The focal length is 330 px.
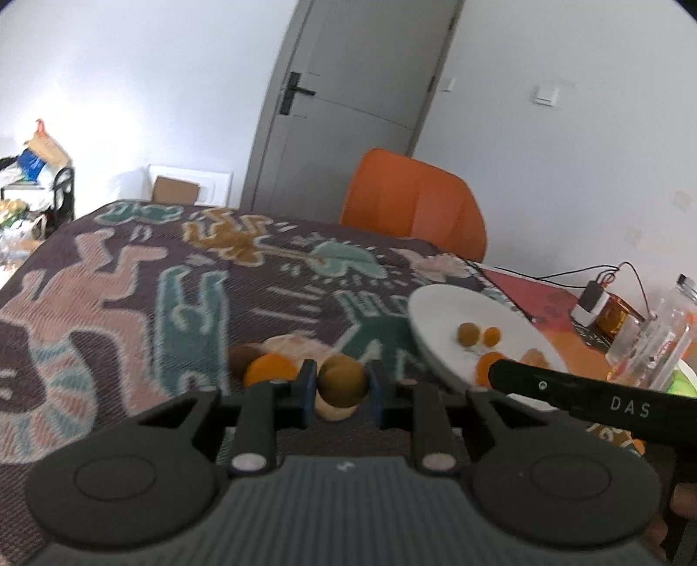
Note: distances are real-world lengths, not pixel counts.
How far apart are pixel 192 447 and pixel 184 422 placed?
14mm

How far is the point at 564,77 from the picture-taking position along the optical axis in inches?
31.37

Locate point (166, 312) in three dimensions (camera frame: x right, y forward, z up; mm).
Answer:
(-153, 249, -19)

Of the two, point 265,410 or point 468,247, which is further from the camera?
point 468,247

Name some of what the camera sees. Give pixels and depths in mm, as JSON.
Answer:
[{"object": "patterned tablecloth", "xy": [109, 279], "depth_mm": 259}, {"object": "brownish-yellow fruit", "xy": [342, 380], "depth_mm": 126}, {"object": "brown fruit", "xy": [242, 356], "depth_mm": 226}]

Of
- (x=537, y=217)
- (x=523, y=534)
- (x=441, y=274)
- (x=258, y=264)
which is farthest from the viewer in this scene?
(x=537, y=217)

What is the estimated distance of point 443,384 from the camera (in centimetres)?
28.0

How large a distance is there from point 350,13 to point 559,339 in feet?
5.690

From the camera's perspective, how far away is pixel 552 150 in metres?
0.910

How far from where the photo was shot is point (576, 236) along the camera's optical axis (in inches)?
33.03

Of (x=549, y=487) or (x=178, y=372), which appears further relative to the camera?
(x=178, y=372)

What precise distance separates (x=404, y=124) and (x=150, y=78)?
141.5cm

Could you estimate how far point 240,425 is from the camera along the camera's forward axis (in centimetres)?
7.4

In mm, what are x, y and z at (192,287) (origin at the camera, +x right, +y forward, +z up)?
(-148, 291, 3)

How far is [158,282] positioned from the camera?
28.0cm

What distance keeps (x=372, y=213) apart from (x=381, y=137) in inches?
43.19

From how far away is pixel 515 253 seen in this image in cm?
108.7

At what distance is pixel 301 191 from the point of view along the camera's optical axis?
171.2 centimetres
